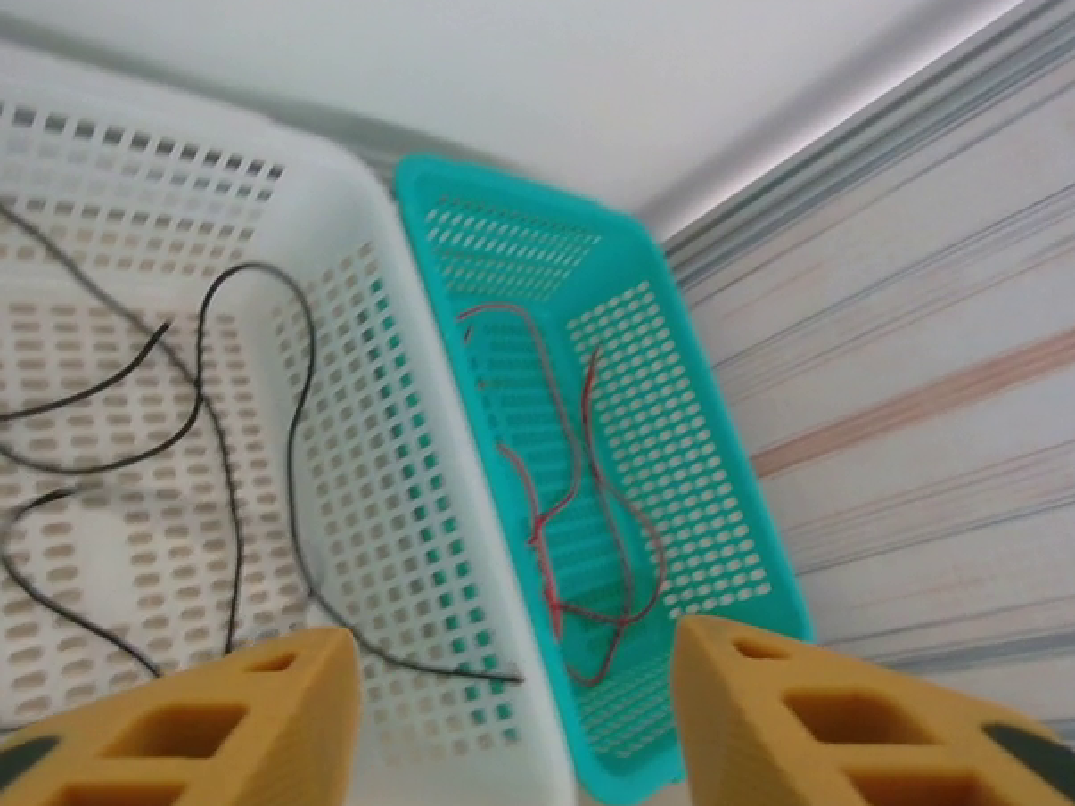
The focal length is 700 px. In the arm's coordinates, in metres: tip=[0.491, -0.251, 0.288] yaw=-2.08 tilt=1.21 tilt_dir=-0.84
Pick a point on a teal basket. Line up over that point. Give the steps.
Teal basket: pixel (724, 510)
Spot straight below the gripper: (43, 801)
Error right in the picture ≈ 0.358 m
Error up in the picture ≈ 0.207 m
Picture right, in the arm's axes = (cos(yaw), sin(yaw)) = (cos(-2.08), sin(-2.08)) = (-0.487, -0.873)
Picture up, in the arm's axes = (-sin(yaw), cos(yaw)) = (0.873, -0.487)
Move = error right × picture right + error up × picture up = 0.358 × (-0.487, -0.873) + 0.207 × (0.873, -0.487) = (0.006, -0.413) m
Goal = tip + move = (0.491, -0.251) + (0.006, -0.413) = (0.497, -0.664) m
Length of the move = √(0.006² + (-0.413)²) = 0.413 m
Lined up already (within 0.02 m)? 0.413 ≥ 0.02, so no
